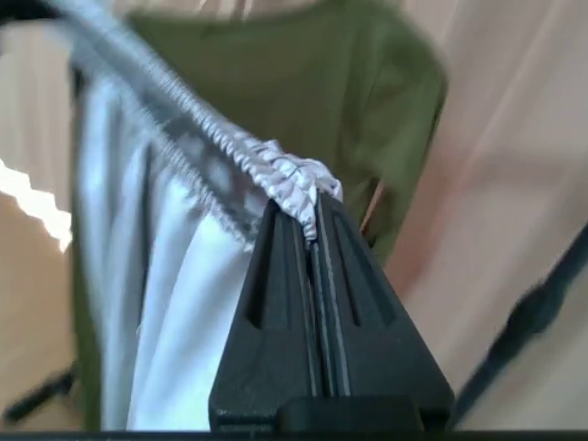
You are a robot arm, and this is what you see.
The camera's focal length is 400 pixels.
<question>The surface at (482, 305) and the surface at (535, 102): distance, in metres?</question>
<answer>0.306 m</answer>
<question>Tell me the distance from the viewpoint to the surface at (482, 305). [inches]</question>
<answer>24.7 in</answer>
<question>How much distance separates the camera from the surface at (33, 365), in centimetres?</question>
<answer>90.5 cm</answer>
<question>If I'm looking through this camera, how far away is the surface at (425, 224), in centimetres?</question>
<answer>62.8 cm</answer>
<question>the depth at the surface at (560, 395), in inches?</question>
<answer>24.9 in</answer>
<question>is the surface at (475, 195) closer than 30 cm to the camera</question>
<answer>Nope</answer>
